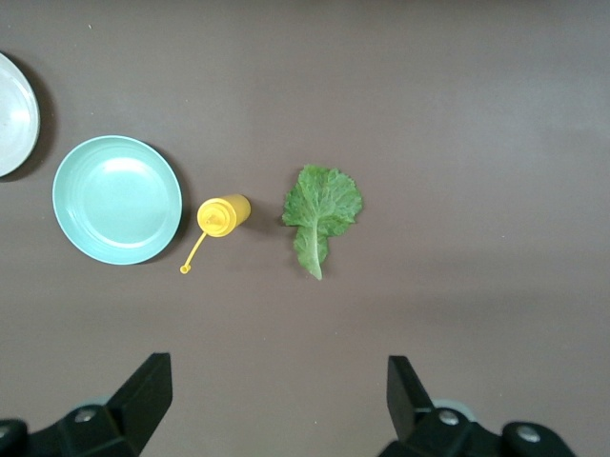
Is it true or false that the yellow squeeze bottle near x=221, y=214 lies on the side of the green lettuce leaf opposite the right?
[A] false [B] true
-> B
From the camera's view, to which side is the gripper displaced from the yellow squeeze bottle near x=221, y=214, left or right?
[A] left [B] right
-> B
